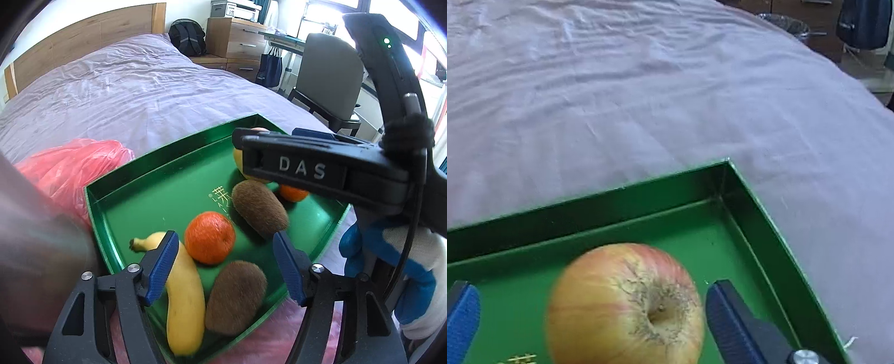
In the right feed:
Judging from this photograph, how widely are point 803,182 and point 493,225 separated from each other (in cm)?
21.3

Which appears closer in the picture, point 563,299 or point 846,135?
point 563,299

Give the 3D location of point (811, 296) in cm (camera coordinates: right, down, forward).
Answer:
(7.2, 5.4, 16.3)

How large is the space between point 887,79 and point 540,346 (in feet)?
5.93

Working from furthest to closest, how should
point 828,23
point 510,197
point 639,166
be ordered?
point 828,23 → point 639,166 → point 510,197

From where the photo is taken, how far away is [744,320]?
0.10 metres

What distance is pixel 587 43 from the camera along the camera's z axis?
446 mm

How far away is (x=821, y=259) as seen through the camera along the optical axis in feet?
0.68

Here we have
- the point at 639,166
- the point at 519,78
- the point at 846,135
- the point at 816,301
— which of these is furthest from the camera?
the point at 519,78

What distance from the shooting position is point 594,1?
0.57 meters

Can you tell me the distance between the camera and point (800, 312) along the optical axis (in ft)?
0.56

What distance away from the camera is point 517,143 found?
28.2 cm

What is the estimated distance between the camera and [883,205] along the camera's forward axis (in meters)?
0.24

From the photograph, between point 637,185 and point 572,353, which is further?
point 637,185

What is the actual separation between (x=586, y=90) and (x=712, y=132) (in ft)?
0.45

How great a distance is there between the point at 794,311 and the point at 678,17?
19.34 inches

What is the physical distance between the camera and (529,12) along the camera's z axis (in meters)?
0.56

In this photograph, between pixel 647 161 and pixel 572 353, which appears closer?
pixel 572 353

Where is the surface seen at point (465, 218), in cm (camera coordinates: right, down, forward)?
(-14.2, 2.6, 22.3)

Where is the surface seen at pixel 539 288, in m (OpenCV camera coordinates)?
(-0.074, 0.062, 0.193)

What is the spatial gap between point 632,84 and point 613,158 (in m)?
0.12

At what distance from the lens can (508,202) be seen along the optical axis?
0.23m

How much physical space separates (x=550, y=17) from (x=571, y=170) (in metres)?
0.39
